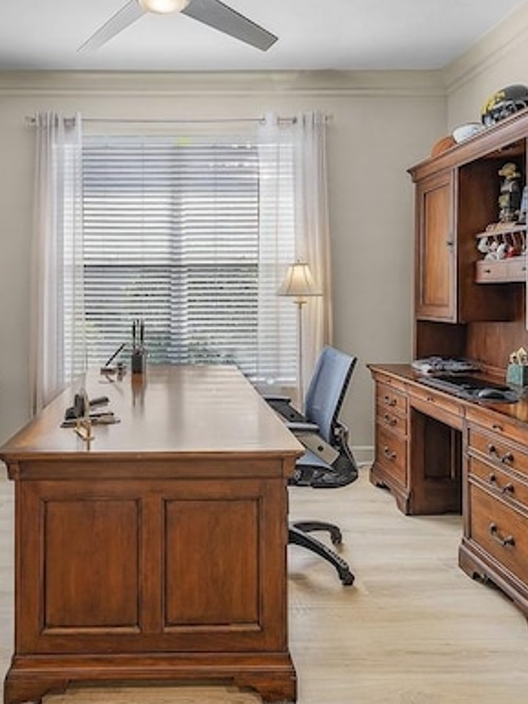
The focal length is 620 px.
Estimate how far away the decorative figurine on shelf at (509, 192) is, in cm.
328.7
